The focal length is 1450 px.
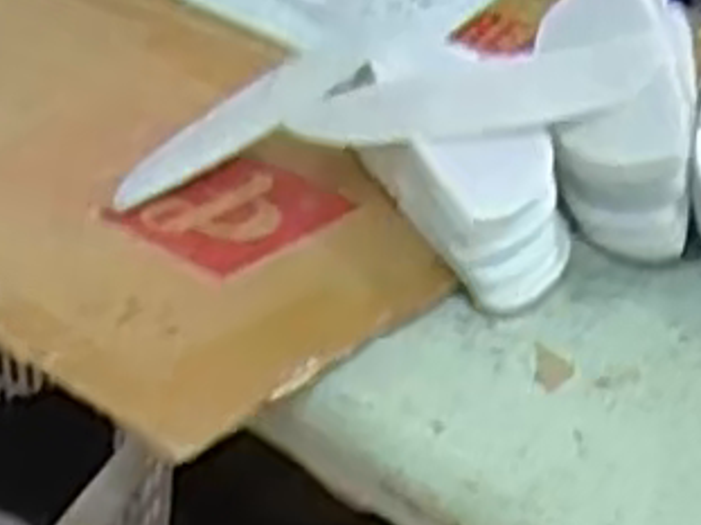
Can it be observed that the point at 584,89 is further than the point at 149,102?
No

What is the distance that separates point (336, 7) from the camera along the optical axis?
0.995 metres

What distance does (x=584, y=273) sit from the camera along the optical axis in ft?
2.416

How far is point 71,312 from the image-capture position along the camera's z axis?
2.268 feet

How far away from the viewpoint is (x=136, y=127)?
0.874 m

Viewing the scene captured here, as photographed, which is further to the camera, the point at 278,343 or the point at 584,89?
the point at 584,89

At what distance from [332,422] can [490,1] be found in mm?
422

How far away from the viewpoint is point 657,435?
620mm

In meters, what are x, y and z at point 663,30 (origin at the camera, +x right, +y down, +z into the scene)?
(0.180, -0.133, 0.828)

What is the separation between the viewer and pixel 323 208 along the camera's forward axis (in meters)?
0.781

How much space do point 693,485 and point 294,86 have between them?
0.369m

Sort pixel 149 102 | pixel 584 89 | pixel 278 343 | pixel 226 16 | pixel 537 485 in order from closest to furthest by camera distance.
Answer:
pixel 537 485
pixel 278 343
pixel 584 89
pixel 149 102
pixel 226 16

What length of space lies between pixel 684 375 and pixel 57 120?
42.3 cm

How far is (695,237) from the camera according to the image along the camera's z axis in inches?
29.14

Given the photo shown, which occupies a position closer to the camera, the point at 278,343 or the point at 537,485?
the point at 537,485

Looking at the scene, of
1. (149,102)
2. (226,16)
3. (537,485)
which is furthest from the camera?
(226,16)

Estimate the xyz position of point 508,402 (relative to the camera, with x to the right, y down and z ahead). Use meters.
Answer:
(0.071, 0.062, 0.642)

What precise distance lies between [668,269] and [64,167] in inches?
13.58

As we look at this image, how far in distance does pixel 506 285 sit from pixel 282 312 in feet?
0.354

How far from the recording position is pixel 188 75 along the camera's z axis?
931mm

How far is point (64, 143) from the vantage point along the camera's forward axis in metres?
0.859

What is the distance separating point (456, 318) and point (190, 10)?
1.341 ft

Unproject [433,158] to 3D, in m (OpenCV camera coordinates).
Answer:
(0.042, -0.052, 0.722)
